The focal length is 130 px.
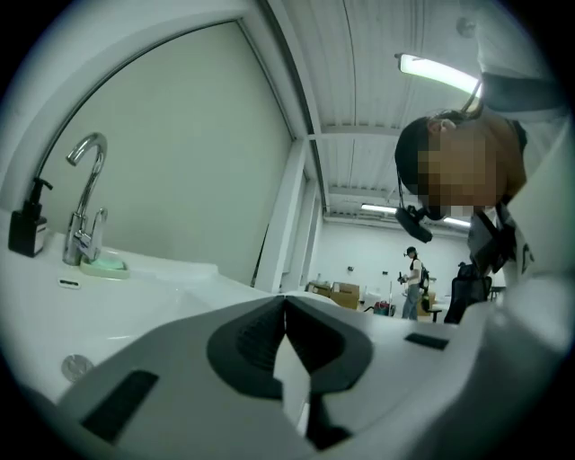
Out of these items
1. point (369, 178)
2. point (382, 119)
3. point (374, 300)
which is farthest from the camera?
point (374, 300)

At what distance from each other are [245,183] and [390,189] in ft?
10.30

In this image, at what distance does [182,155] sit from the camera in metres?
0.50

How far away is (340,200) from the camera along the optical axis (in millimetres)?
3382

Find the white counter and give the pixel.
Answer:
(134, 297)

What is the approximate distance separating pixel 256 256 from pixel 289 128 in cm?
162.1

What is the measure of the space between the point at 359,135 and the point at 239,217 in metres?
1.84

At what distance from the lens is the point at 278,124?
4.153 feet

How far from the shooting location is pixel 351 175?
8.345ft

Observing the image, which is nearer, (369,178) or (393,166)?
(393,166)

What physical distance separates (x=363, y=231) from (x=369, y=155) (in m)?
2.33

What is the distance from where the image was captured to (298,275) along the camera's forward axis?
7.063ft

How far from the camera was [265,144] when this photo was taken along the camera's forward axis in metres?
1.11

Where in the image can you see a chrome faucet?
(85, 197)

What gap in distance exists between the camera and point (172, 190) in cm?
49.0

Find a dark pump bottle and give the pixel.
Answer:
(26, 225)

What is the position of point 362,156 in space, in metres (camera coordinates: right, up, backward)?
(1.319, 1.274, -2.006)

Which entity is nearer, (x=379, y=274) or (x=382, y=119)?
(x=382, y=119)

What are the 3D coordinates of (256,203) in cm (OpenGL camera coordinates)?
(-26.7, 23.2, -116.1)

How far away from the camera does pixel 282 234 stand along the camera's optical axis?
4.468 feet
